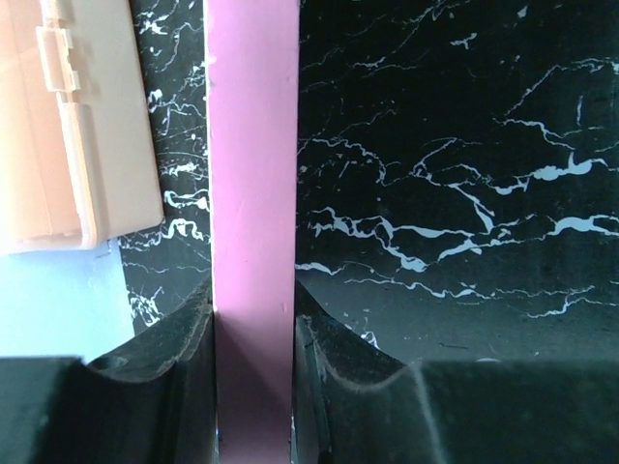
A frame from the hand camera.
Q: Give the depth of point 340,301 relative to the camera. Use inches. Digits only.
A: 15.3
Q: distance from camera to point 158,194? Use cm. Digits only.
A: 54.2
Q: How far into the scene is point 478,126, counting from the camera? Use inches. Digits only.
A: 11.4
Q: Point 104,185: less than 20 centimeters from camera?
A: no
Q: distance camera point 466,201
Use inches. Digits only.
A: 11.9
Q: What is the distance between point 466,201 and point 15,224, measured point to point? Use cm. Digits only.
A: 43.5
